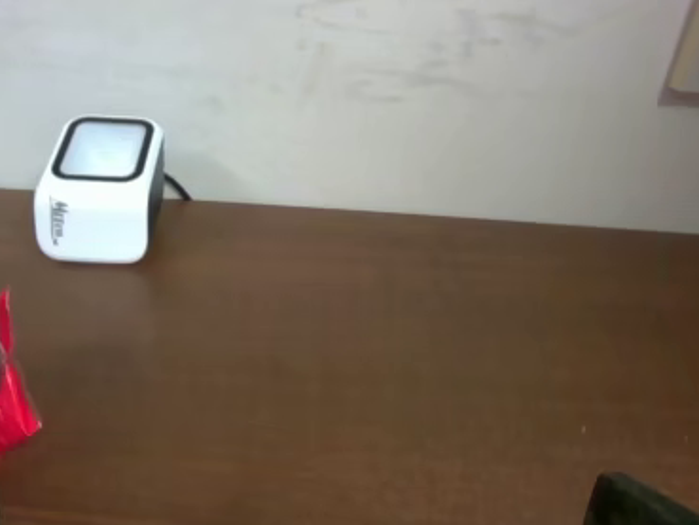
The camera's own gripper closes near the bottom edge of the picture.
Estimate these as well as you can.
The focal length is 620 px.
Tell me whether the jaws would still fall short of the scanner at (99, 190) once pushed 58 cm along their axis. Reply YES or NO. NO
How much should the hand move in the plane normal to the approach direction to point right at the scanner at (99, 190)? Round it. left 15 cm; down 7 cm
